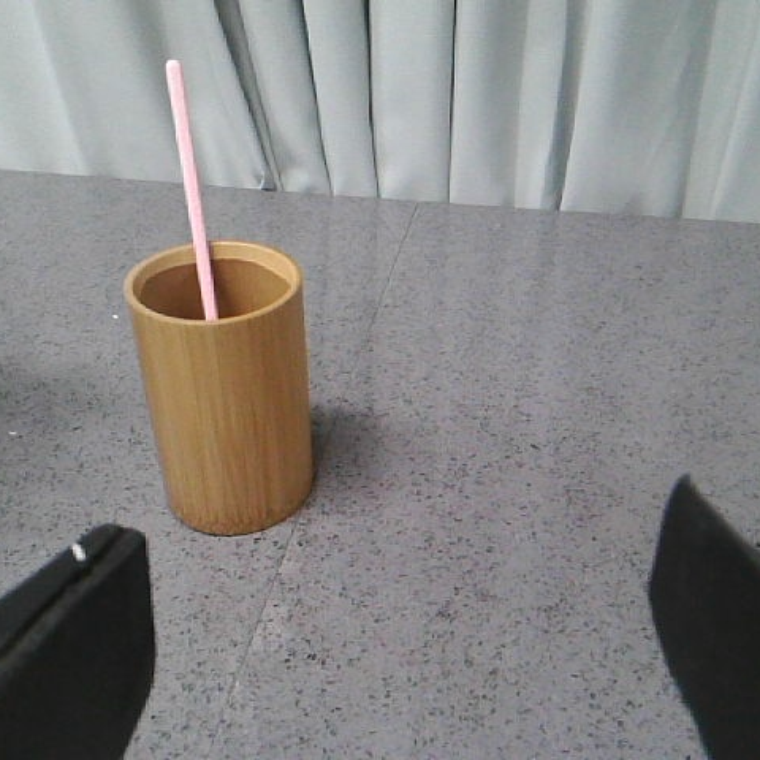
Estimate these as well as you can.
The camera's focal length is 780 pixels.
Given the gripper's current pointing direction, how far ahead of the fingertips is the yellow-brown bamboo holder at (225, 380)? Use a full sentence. To be level with the yellow-brown bamboo holder at (225, 380), the gripper must still advance 225 mm.
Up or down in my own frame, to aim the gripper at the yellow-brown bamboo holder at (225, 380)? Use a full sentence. For pointing at the yellow-brown bamboo holder at (225, 380), the required vertical shift in gripper coordinates is down.
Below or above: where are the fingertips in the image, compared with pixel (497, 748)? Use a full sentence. In the image, the fingertips are above pixel (497, 748).
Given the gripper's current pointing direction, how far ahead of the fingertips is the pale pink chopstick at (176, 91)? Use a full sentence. To be level with the pale pink chopstick at (176, 91), the gripper must still advance 272 mm.
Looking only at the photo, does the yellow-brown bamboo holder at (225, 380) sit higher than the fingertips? Yes.
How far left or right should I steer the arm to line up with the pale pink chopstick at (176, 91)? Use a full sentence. With respect to the gripper tips, the lateral displacement of the pale pink chopstick at (176, 91) is 97 mm to the left.
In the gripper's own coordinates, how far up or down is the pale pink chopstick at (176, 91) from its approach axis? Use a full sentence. The up/down move of the end effector in its own frame that lines it up with the pale pink chopstick at (176, 91) is 61 mm up.
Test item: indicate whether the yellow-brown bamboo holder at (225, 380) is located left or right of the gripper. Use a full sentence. Relative to the end effector, the yellow-brown bamboo holder at (225, 380) falls on the left.
